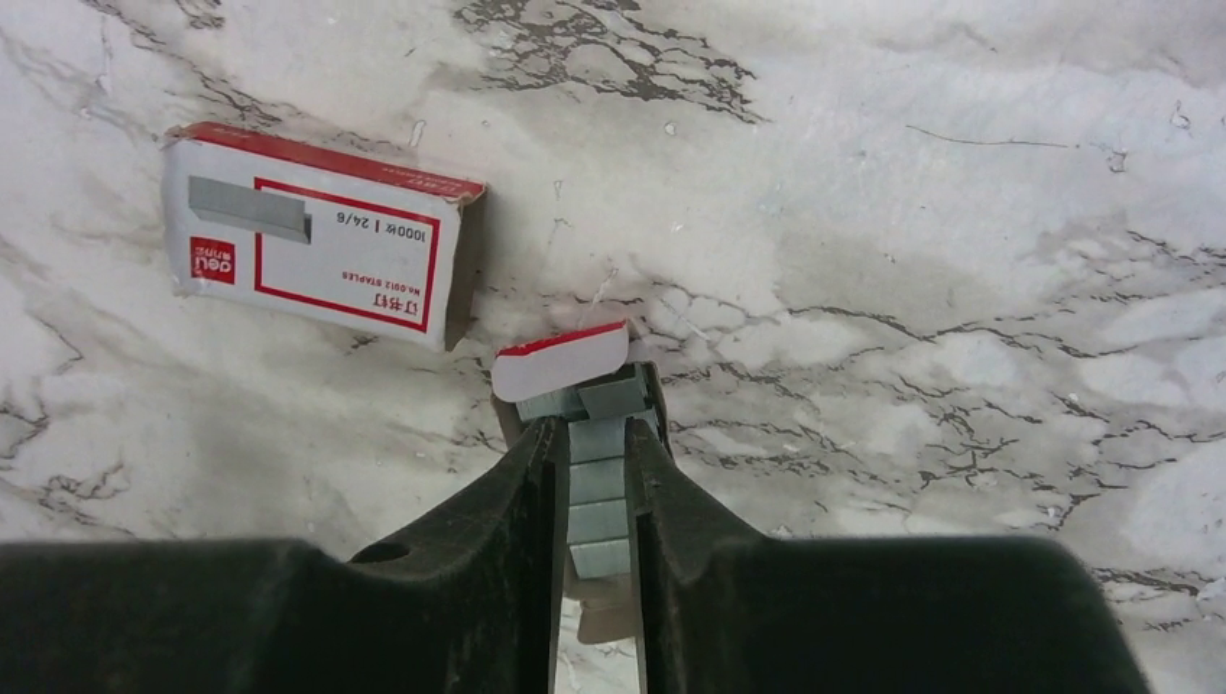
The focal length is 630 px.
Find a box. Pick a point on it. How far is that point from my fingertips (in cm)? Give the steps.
Where the fingertips would meet: pixel (594, 430), depth ≈ 14.9 cm
Box: pixel (321, 234), depth ≈ 14.0 cm
Ahead = object depth - fingertip depth = 14.0 - 14.9 = -0.9 cm
Right of the fingertips ≈ -6.1 cm
Down from the fingertips ≈ -4.5 cm
Total distance = sqrt(ahead^2 + right^2 + down^2) = sqrt((-0.9)^2 + (-6.1)^2 + (-4.5)^2) = 7.6 cm
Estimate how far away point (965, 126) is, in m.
0.138
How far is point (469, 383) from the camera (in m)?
0.170
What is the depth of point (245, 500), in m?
0.190
